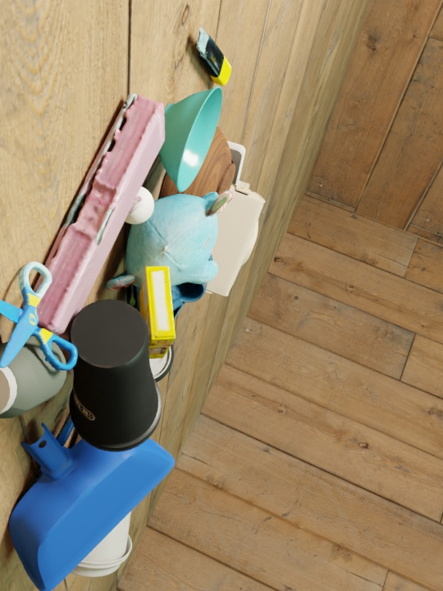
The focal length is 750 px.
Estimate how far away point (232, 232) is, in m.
1.296
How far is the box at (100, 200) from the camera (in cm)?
70.4
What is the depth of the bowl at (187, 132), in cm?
84.0
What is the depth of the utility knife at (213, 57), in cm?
88.6
